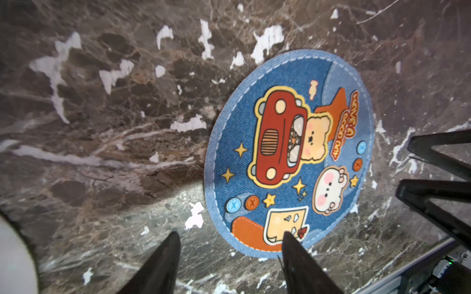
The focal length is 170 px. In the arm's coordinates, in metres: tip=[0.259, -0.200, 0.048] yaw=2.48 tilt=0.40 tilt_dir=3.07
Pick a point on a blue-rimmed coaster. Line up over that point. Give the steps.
Blue-rimmed coaster: pixel (288, 154)
Where the gripper would land: (214, 202)
Error right in the image ≈ 0.067 m
Error up in the image ≈ 0.031 m
Image right, in the arm's axes = (cos(yaw), sin(yaw)) = (cos(2.48), sin(2.48)) = (-0.789, 0.614)
Image up, in the arm's axes = (-sin(yaw), cos(yaw)) = (-0.614, -0.789)
Move = error right × image right + error up × image up = 0.067 × (-0.789, 0.614) + 0.031 × (-0.614, -0.789) = (-0.072, 0.017) m
New position = tip + move = (0.259, -0.200) + (-0.072, 0.017) = (0.187, -0.183) m
Length of the move = √((-0.072)² + 0.017²) = 0.074 m
Lined up before the move (within 0.02 m)? 0.074 ≥ 0.02, so no
